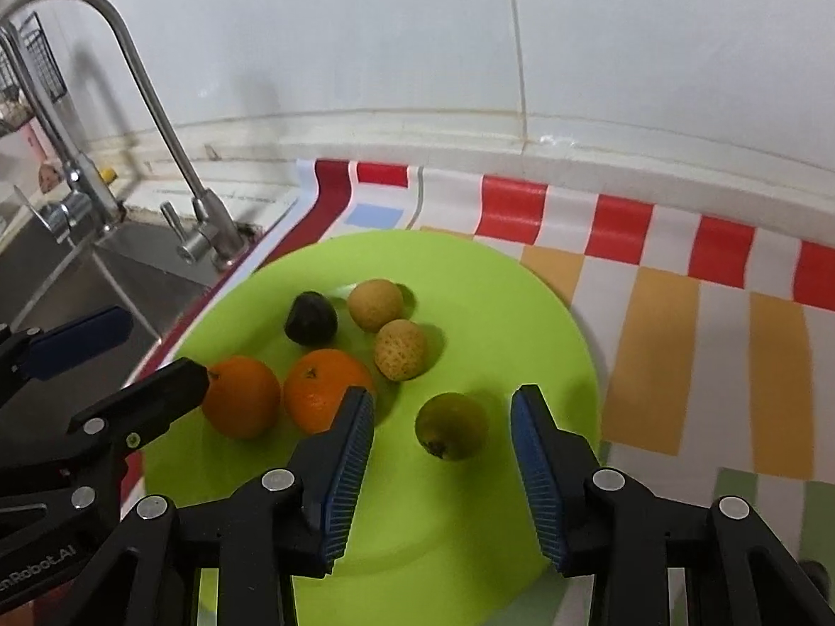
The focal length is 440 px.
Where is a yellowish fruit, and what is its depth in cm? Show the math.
Location: (398, 347)
Edge pixels: (400, 319), (400, 381)
Apparent span = 381 − 319 = 62 px
True span ≈ 2.7 cm
Distance = focal length × true span / apparent span = 440 × 2.7 / 62 = 19.2 cm
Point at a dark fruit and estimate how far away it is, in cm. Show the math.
Location: (311, 322)
Edge pixels: (303, 345), (323, 296)
Apparent span = √((323 − 303)² + (345 − 296)²) = 53 px
True span ≈ 2.7 cm
Distance = focal length × true span / apparent span = 440 × 2.7 / 53 = 22.4 cm
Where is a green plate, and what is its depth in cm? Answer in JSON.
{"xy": [441, 549], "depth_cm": 13.8}
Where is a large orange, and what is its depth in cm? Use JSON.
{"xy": [319, 379], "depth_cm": 16.9}
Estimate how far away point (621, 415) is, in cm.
17.4
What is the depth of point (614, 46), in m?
0.19
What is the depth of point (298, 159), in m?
0.33
